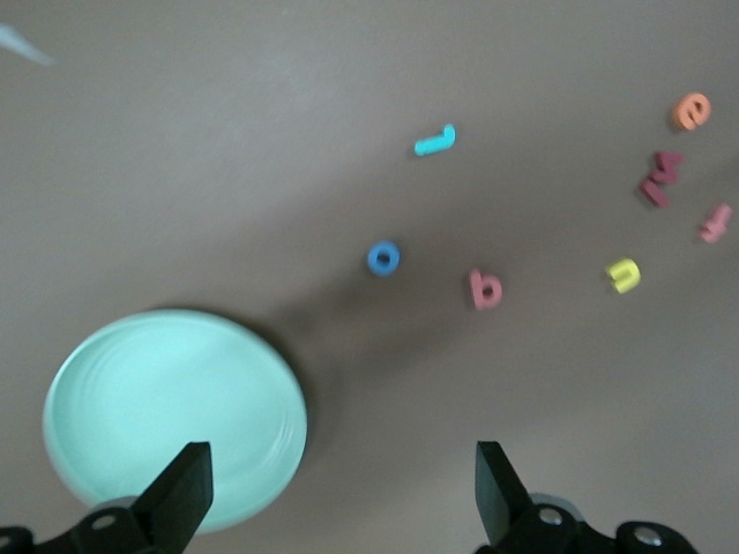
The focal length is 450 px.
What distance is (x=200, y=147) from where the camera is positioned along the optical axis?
0.33m

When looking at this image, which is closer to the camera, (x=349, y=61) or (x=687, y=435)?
(x=349, y=61)

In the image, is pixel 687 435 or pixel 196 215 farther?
pixel 687 435

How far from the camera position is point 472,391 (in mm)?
409

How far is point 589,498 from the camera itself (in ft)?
1.50

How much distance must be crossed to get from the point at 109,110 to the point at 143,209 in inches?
2.82

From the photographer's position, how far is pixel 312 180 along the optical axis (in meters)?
0.34

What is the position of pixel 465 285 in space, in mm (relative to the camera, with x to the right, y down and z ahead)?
(79, 3, 382)

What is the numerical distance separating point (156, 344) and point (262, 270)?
0.10 m

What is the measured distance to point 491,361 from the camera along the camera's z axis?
0.40 meters

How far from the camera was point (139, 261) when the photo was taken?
1.127ft

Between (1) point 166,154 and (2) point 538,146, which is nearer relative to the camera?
(1) point 166,154

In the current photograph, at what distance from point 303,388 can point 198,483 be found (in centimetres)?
25.1

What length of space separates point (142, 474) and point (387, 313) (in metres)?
0.25

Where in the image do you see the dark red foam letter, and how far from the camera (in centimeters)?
(662, 179), 37.3 centimeters

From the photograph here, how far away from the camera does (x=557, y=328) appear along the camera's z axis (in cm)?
40.3

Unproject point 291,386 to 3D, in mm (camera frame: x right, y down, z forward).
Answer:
(-65, 84, 359)

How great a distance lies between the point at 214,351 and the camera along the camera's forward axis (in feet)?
1.19
